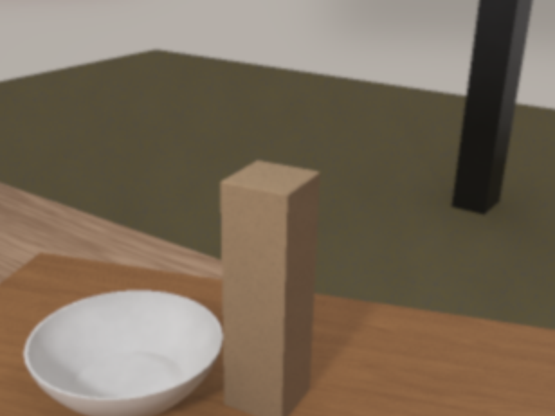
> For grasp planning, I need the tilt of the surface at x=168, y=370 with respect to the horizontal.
2°
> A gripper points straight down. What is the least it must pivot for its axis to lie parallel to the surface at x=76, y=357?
43°
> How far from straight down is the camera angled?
67°
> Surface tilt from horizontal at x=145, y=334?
48°
